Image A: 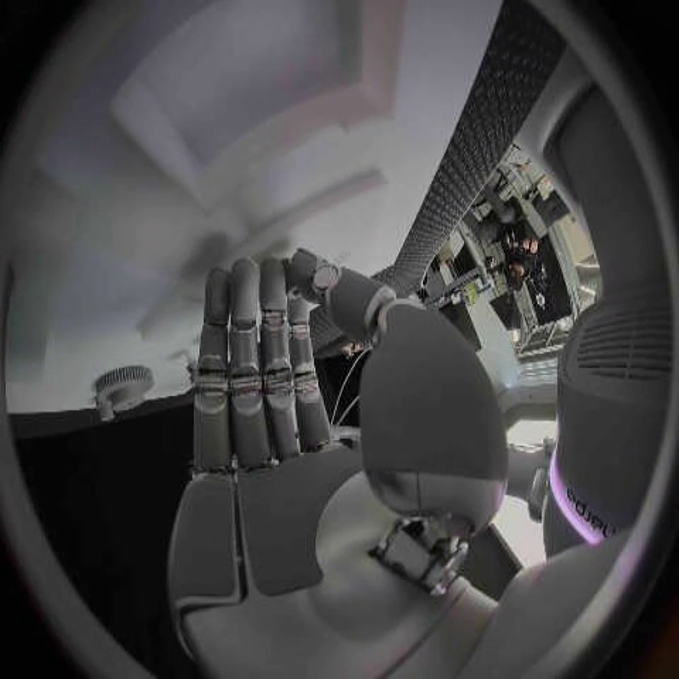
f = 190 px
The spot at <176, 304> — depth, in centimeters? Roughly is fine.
Roughly 9 centimeters.
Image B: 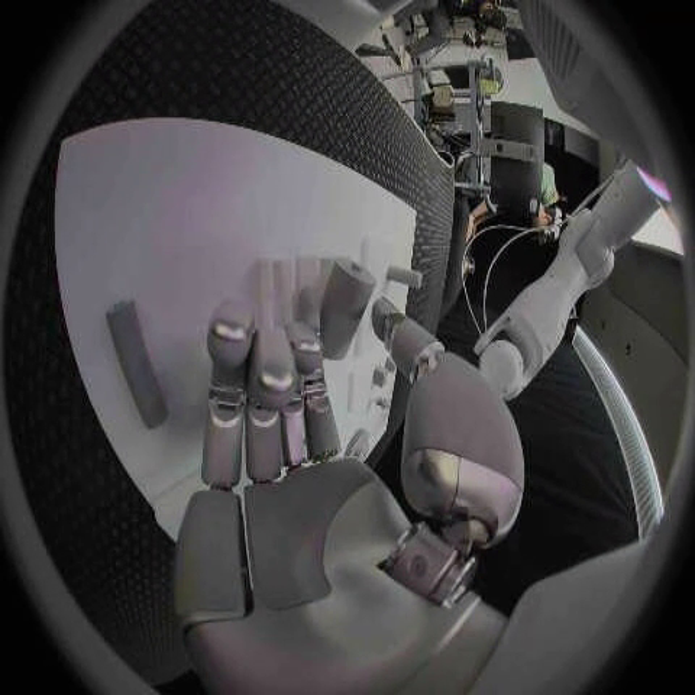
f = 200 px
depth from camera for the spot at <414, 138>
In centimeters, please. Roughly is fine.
About 23 centimeters.
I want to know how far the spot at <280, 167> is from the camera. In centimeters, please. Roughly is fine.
Around 10 centimeters.
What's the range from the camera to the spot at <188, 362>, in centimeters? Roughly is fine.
About 9 centimeters.
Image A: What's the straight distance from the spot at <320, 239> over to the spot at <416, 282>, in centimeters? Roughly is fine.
The distance is about 39 centimeters.
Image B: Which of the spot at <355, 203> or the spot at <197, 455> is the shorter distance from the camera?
The closer one is the spot at <197, 455>.
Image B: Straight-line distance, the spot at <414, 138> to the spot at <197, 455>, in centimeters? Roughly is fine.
Roughly 41 centimeters.
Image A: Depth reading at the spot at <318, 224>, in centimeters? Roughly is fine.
Somewhere near 10 centimeters.
